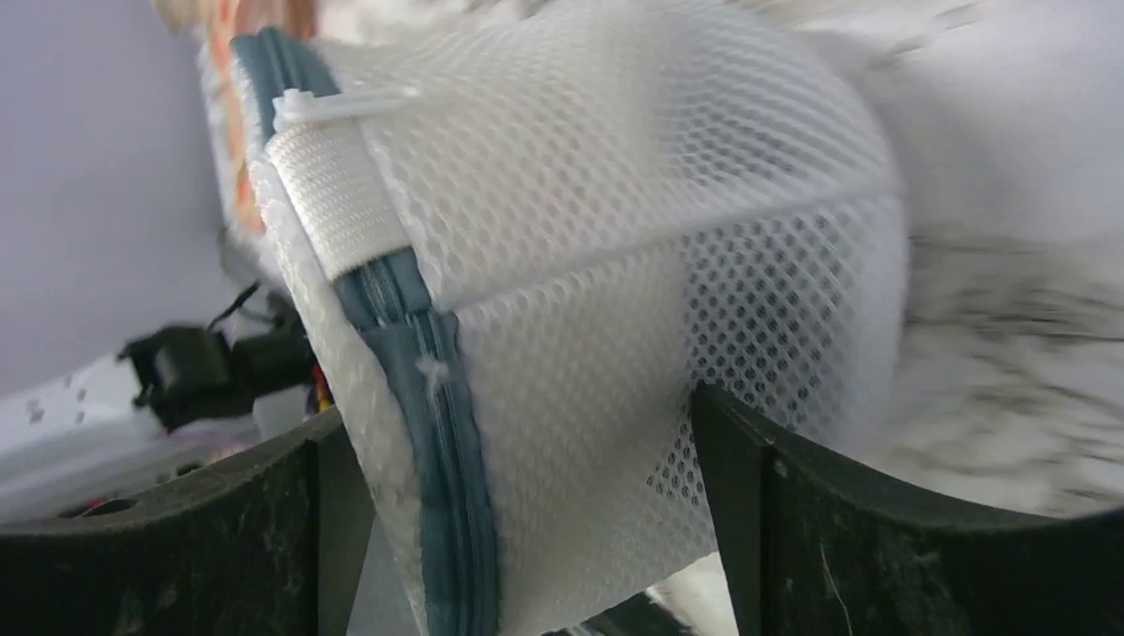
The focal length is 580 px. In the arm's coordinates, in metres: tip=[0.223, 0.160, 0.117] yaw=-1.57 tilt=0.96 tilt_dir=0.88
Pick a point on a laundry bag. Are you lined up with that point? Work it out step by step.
Laundry bag: pixel (636, 265)
Going straight down, the gripper lands at: (751, 310)
Offset right in the image ≈ 0.029 m, after correcting for the viewing angle (in raw pixels, the point is left of the landing spot)
Offset up in the image ≈ 0.038 m
Image right, in the arm's axes = (cos(yaw), sin(yaw)) = (cos(-1.57), sin(-1.57)) = (0.001, -1.000)
Image up, in the arm's axes = (-sin(yaw), cos(yaw)) = (1.000, 0.001)
Move = offset right × image right + offset up × image up = 0.029 × (0.001, -1.000) + 0.038 × (1.000, 0.001) = (0.038, -0.029) m
Goal = tip + move = (0.223, 0.160) + (0.038, -0.029) = (0.261, 0.131) m
Length of the move = √(0.038² + (-0.029)²) = 0.048 m
Lined up (within 0.02 m)? 0.048 ≥ 0.02, so no
